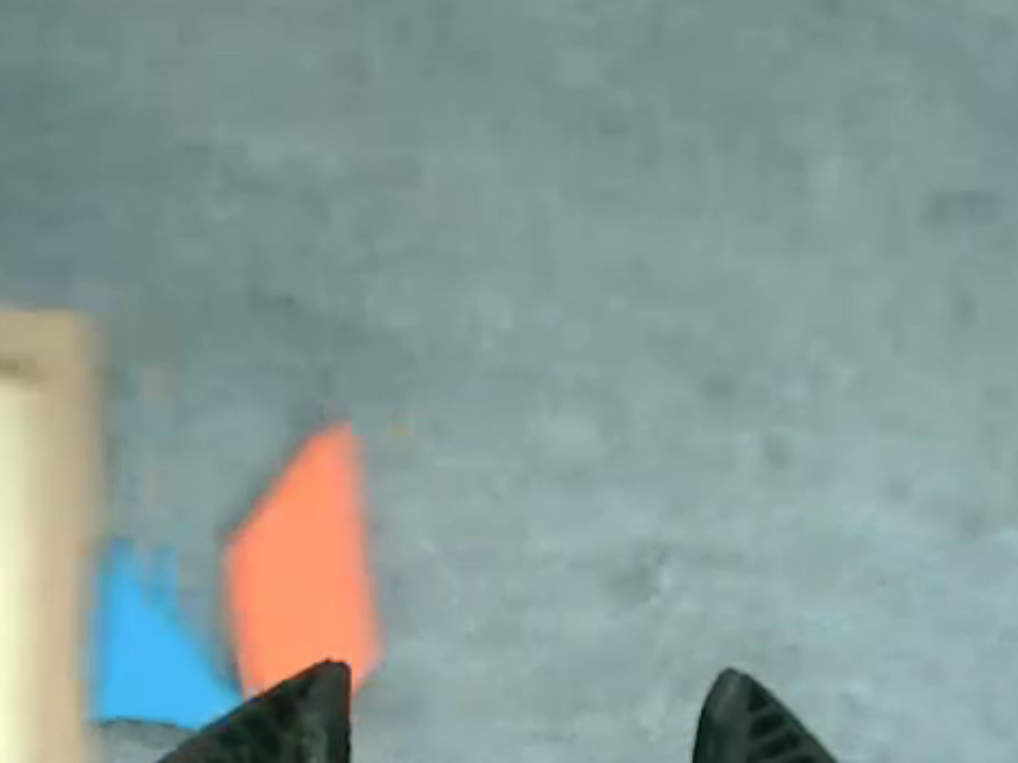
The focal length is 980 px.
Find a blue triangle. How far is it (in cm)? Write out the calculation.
Position in the image: (143, 643)
Edge pixels: (164, 554), (164, 722)
Size in the image = 722 − 554 = 168 px
Physical size ≈ 3.5 cm
Distance = focal length × physical size / size in the image = 980 × 3.5 / 168 = 20.4 cm
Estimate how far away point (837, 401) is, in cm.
20.7
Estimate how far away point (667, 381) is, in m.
0.207
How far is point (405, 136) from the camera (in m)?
0.204
